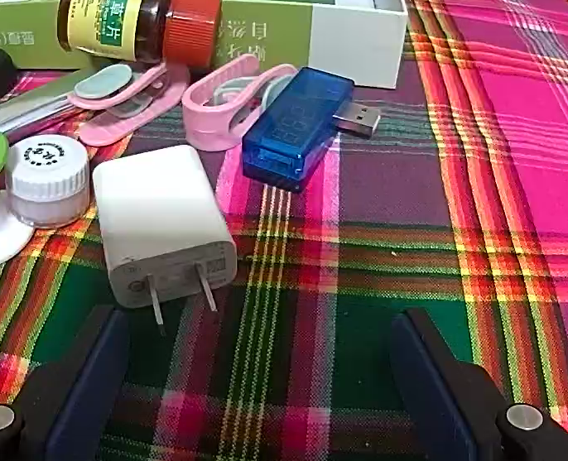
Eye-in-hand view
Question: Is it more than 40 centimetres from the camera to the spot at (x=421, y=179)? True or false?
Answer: False

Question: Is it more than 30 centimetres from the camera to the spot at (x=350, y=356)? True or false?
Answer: False

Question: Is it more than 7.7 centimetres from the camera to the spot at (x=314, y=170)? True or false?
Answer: True

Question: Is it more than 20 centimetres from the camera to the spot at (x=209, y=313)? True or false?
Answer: False

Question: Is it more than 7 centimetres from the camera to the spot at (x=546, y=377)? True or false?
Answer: True

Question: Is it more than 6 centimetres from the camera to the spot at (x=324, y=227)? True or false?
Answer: True

